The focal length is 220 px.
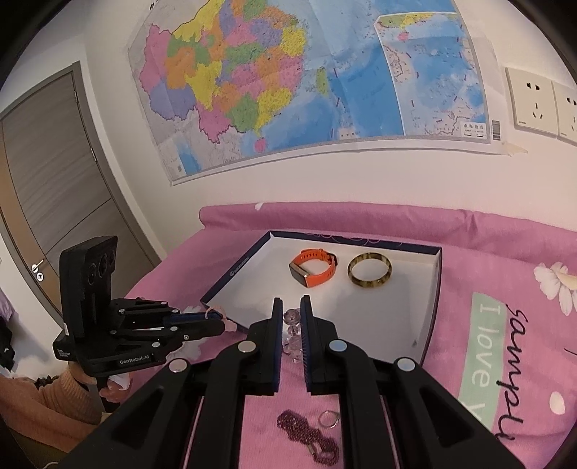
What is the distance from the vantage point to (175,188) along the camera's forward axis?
0.742 m

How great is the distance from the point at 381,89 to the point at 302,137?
0.545 feet

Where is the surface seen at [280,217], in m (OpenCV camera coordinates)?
(-0.021, -0.069, 0.477)

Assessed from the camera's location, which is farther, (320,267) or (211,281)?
(211,281)

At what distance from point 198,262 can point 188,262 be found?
37 millimetres

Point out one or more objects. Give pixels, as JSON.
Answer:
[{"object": "clear crystal bead bracelet", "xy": [293, 337]}]

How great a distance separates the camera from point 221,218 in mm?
603

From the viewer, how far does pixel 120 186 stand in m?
1.087

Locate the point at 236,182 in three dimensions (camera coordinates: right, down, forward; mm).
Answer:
(-135, -169, 528)

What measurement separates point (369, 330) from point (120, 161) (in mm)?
1503

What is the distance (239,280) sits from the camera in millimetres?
357

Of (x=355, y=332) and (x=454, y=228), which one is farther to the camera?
(x=454, y=228)

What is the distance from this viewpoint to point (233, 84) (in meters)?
0.341

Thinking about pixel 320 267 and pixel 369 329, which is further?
pixel 320 267

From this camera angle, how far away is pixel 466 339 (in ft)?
0.531

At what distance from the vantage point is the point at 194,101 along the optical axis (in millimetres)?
418

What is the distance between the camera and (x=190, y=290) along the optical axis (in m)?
0.387

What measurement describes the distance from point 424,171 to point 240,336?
35.3 cm
